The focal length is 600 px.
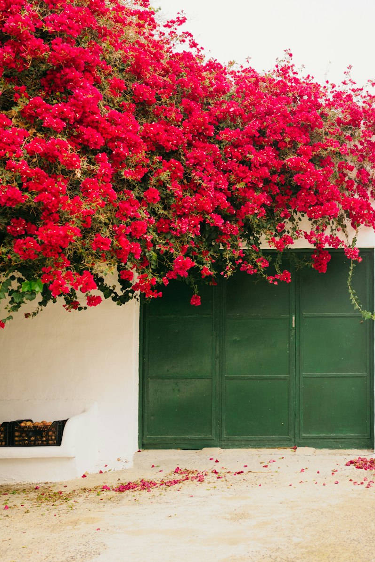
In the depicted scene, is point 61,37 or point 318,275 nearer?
point 61,37

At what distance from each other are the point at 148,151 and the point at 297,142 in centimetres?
148

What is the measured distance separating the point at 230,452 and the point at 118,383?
52.7 inches

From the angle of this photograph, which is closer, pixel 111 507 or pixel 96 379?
pixel 111 507

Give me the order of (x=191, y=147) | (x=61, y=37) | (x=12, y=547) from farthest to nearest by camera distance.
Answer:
(x=191, y=147)
(x=61, y=37)
(x=12, y=547)

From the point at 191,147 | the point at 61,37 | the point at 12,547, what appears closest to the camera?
the point at 12,547

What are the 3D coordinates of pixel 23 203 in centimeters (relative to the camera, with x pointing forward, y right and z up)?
(430, -118, 56)

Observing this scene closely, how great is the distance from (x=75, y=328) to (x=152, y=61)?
2710mm

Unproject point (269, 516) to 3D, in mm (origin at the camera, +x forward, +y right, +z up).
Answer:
(4376, 587, -1692)

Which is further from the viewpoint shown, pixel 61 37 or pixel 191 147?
pixel 191 147

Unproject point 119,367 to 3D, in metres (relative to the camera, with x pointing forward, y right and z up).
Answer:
(6.11, -0.69, -0.88)

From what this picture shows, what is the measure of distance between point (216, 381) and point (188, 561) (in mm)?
2826

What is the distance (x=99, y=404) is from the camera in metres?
6.08

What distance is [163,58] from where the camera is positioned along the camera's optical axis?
5555mm

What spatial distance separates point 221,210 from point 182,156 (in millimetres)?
631

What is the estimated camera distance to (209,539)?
12.9ft

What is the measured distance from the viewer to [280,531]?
404 centimetres

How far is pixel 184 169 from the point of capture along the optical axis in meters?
5.39

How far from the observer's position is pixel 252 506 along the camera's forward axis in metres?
4.64

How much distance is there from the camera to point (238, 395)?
6316mm

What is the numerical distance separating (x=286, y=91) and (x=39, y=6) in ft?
8.09

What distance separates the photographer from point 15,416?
6037 millimetres

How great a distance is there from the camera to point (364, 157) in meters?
6.03
